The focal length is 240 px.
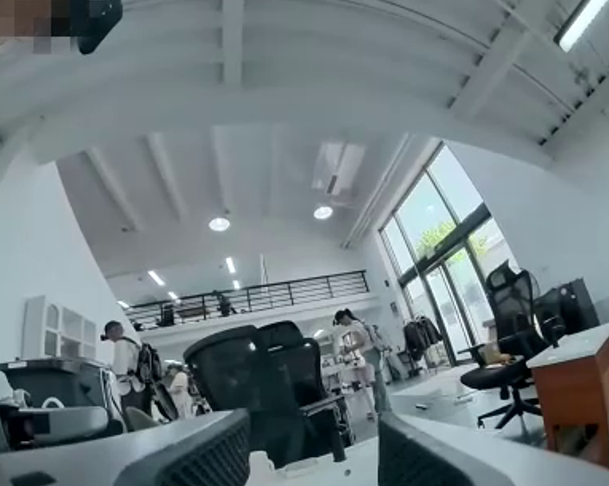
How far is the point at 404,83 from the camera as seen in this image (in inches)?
66.91

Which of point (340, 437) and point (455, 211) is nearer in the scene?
point (340, 437)

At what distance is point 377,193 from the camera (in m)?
5.727

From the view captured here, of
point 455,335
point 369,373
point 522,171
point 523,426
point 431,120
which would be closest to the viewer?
point 523,426

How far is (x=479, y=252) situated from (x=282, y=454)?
14.894 feet

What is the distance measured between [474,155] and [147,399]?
5.557m

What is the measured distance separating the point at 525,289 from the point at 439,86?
1690 millimetres

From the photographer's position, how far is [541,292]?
2430 mm

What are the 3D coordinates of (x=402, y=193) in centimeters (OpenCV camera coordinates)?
(234.7, -125.9, 569.5)

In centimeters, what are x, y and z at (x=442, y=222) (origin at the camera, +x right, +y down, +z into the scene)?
(279.8, -51.6, 459.6)

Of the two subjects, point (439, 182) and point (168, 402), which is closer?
point (168, 402)

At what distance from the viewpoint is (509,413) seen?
0.963 meters

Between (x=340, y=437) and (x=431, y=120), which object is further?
(x=431, y=120)

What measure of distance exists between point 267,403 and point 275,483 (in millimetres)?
285

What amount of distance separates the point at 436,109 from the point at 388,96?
0.499 metres

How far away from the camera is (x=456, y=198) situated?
4.217 metres

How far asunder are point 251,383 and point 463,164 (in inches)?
180.90

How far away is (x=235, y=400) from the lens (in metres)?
0.788

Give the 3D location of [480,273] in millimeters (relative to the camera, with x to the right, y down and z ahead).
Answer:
(3139, 412, 3696)

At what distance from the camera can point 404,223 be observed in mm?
5795

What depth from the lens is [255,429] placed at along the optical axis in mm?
732

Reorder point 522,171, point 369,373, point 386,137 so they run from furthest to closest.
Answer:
point 386,137 > point 522,171 > point 369,373

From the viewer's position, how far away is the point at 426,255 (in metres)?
5.027
